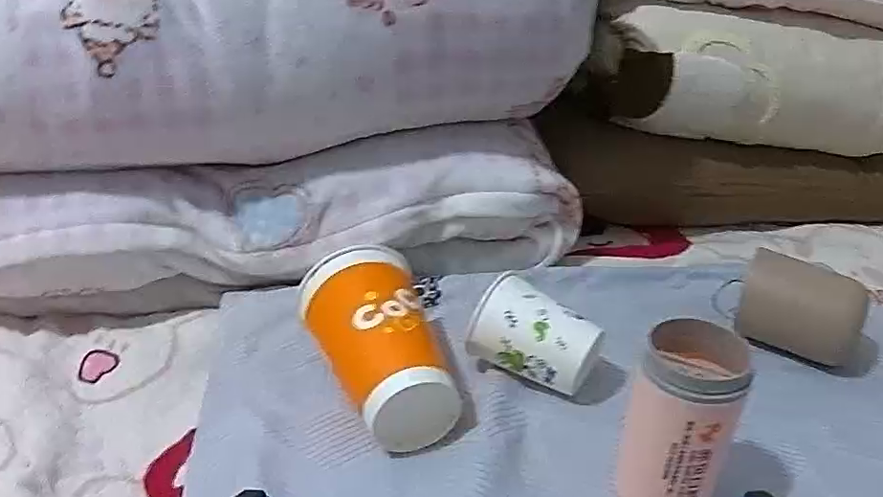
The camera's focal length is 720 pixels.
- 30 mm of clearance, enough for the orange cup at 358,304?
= no
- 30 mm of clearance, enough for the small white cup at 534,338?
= no
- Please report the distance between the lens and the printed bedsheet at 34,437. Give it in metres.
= 0.385
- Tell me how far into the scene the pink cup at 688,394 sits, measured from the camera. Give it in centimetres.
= 33.7
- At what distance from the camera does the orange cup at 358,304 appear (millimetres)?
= 454
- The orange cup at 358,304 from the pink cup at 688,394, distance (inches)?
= 8.7
